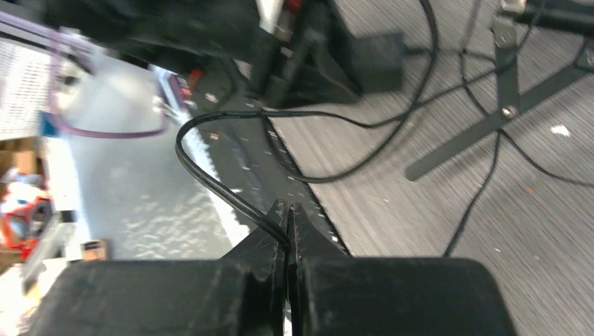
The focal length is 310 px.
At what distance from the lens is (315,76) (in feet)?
0.711

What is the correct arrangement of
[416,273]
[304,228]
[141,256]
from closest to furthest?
1. [416,273]
2. [304,228]
3. [141,256]

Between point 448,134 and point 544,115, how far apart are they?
0.064 meters

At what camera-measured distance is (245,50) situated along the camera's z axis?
0.198 m

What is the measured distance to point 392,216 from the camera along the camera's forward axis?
0.278 m

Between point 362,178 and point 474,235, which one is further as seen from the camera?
point 362,178

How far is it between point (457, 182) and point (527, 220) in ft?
0.176

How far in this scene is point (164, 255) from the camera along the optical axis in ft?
1.494

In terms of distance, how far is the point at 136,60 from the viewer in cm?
38.7

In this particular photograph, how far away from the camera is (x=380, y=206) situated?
11.22 inches

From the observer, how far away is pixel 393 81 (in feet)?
0.797

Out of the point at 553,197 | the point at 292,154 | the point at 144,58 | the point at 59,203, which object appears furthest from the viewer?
the point at 59,203

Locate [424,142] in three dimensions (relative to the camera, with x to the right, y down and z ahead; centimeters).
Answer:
(11.1, -2.3, 26.9)

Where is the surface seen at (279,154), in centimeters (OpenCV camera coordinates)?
(-2.0, -1.5, 35.6)

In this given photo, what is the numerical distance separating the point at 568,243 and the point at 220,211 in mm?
341

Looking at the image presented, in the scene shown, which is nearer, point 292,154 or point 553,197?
point 553,197

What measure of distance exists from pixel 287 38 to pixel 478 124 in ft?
0.391

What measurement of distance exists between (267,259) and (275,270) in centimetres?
1.0

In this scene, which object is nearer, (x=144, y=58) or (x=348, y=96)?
(x=348, y=96)

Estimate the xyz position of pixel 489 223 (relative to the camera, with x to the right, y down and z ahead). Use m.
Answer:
(0.149, 0.043, 0.236)

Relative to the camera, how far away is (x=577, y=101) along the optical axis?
0.214 m

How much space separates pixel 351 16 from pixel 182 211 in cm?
33.4

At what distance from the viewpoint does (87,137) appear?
643 mm
